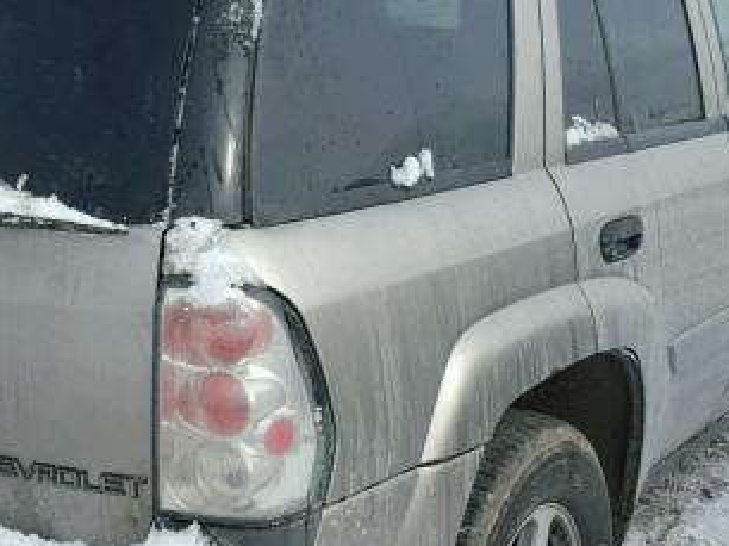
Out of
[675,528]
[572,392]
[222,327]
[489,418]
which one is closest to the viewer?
[222,327]

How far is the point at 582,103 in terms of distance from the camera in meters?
3.11

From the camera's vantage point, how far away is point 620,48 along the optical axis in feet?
10.9

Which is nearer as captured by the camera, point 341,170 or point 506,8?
point 341,170

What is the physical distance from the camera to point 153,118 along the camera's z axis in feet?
7.20

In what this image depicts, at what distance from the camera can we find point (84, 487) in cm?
218

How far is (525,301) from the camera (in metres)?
2.73

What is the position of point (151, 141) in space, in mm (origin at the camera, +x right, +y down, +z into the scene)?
(-332, -205, 2182)

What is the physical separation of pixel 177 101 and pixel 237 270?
29 centimetres

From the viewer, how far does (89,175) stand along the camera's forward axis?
2192 millimetres

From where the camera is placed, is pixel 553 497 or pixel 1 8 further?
pixel 553 497

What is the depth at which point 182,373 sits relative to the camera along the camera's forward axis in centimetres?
210

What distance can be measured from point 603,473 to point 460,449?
941 mm

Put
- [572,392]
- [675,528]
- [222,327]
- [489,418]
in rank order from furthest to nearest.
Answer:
[675,528] → [572,392] → [489,418] → [222,327]

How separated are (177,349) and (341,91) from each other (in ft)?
1.90

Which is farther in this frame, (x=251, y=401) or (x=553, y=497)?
(x=553, y=497)

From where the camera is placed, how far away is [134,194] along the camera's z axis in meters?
2.16

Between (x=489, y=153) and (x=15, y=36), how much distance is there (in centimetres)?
95

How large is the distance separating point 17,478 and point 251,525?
15.7 inches

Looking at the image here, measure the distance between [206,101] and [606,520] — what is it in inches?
60.2

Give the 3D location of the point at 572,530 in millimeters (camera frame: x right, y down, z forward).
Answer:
(455, 564, 3124)

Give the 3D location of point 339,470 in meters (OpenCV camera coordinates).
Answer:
(-0.04, 0.31, 2.23)

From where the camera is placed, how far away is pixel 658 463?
11.9 ft
